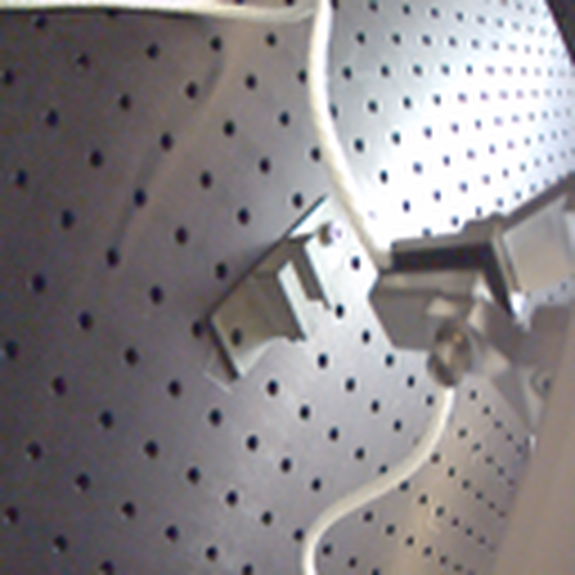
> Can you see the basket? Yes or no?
no
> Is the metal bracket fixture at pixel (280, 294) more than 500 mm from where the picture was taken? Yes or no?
no
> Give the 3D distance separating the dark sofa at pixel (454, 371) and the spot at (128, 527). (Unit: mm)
not in the image
